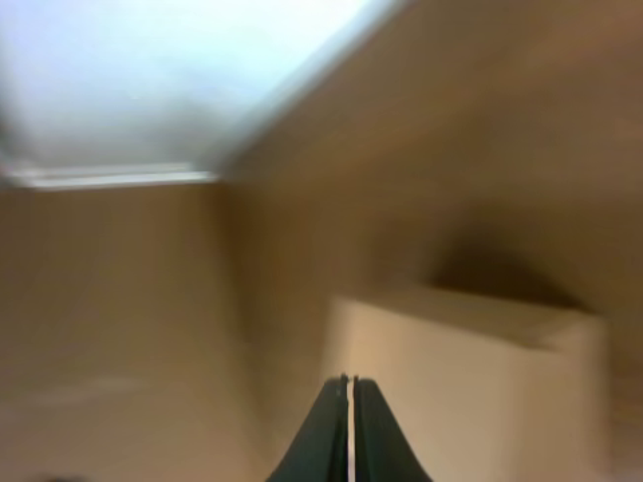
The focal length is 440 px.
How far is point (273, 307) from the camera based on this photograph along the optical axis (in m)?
0.791

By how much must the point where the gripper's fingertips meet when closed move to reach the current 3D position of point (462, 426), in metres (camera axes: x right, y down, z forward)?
(0.087, 0.088, 0.186)

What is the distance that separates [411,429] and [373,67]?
372 mm

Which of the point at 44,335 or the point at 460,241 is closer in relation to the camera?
the point at 460,241

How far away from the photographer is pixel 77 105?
633 mm

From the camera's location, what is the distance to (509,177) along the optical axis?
35.5 cm

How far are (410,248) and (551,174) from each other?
0.578 feet

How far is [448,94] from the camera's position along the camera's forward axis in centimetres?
39.9

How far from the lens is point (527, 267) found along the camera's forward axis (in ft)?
1.154

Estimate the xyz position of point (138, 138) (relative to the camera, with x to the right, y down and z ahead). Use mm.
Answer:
(-335, -189, 824)

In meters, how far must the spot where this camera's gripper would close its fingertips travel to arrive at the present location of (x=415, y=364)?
0.246

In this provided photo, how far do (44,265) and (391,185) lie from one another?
2.579 ft

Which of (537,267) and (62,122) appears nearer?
(537,267)

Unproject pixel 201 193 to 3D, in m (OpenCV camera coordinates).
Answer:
(-0.285, -0.114, 1.064)

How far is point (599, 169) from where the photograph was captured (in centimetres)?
29.4

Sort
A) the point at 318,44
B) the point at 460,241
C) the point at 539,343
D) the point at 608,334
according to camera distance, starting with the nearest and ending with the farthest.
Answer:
the point at 539,343 < the point at 608,334 < the point at 460,241 < the point at 318,44

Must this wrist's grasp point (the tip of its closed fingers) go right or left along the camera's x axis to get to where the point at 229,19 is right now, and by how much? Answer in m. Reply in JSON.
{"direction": "left", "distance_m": 0.104}

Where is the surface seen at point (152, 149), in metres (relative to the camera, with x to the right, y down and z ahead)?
(-0.342, -0.187, 0.907)

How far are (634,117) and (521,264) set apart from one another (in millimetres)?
138

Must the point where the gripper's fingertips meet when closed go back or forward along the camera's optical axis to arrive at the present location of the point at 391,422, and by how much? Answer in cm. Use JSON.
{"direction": "back", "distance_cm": 2.5}

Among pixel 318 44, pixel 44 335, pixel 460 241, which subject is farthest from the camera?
pixel 44 335

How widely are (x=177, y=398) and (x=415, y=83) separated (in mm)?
878

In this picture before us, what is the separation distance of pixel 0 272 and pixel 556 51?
3.300ft

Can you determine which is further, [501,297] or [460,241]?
[460,241]

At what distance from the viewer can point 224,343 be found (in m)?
1.064

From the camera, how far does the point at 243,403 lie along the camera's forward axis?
100.2 cm

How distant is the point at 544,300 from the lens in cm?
34.3
